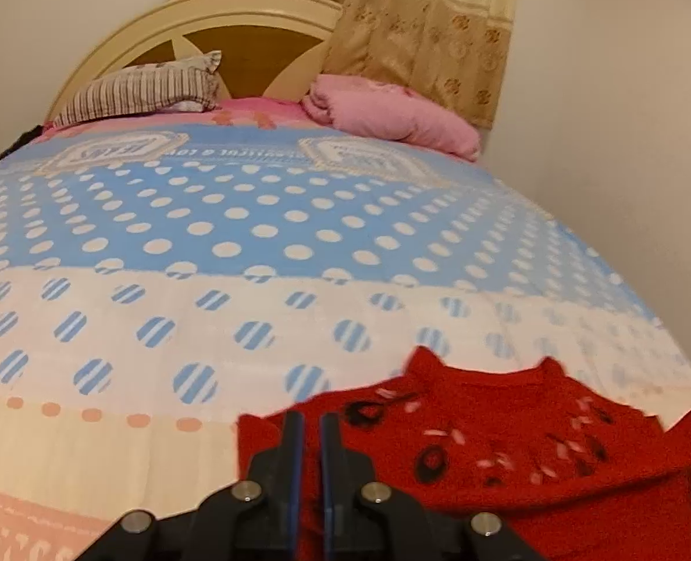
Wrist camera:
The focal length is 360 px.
Prompt: Which one is more in the foreground, the red sweater at (495, 459) or point (302, 309)?
Response: red sweater at (495, 459)

Prompt: Which has the lower depth value, point (527, 285) or point (531, 378)?
Response: point (531, 378)

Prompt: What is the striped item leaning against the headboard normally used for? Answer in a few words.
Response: Resting your head while sleeping

Prompt: Work out how much farther point (156, 206) lies from the camera than point (225, 325) does. Give it in cm. Digits only.
Response: 14.7

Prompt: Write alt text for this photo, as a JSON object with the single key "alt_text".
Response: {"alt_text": "A robot gripper over a red garment lying on a bed with a blue and white dotted cover"}

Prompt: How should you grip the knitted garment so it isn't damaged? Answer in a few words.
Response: Pinch a fold gently, without snagging it

